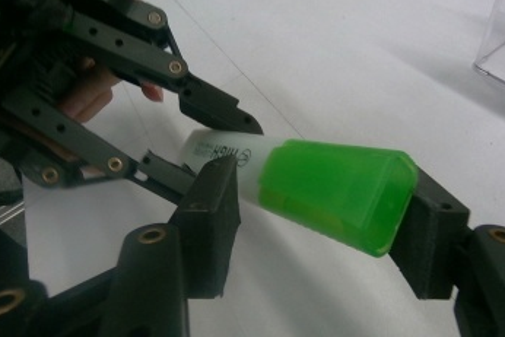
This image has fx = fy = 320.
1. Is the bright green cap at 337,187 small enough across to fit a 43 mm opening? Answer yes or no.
yes
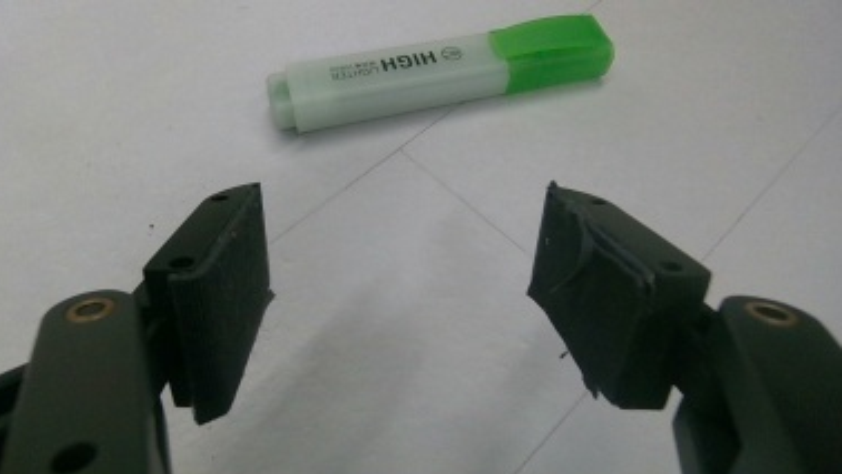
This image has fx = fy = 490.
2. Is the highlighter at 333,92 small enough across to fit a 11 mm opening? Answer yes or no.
no
